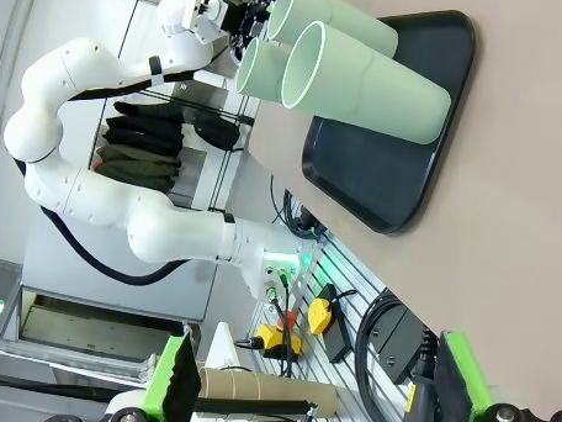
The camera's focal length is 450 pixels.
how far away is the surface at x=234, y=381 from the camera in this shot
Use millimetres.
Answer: Approximately 696 mm.
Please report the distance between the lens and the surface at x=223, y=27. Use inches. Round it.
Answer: Approximately 30 in.
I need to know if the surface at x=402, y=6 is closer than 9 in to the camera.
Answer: No.
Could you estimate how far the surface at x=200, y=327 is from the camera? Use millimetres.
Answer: Approximately 4798 mm.
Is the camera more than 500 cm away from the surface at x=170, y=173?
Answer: No.
